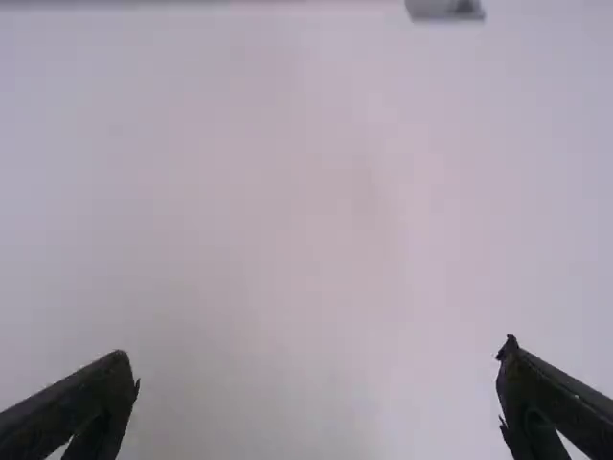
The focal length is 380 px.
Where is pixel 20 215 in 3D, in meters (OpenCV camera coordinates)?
(-0.158, -0.010, 0.199)

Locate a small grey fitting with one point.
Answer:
(445, 11)

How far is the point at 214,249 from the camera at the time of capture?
20.2cm

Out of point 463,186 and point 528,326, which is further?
point 463,186

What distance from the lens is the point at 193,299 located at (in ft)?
0.621

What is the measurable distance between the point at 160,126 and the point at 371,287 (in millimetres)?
161

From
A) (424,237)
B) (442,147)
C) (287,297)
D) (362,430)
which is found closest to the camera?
(362,430)

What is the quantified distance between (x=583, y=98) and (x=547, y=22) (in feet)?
0.285

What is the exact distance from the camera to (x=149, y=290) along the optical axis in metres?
0.189

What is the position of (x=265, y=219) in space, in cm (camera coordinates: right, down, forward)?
(-2.8, -0.8, 21.2)

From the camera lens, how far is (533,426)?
8.2 cm

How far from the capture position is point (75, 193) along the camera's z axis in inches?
8.16

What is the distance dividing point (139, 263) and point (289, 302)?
8.1 centimetres

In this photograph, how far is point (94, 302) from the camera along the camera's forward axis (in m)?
0.184

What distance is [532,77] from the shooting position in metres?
0.287

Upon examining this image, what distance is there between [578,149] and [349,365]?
0.729ft

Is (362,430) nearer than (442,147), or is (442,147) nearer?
(362,430)

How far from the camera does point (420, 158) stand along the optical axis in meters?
0.242
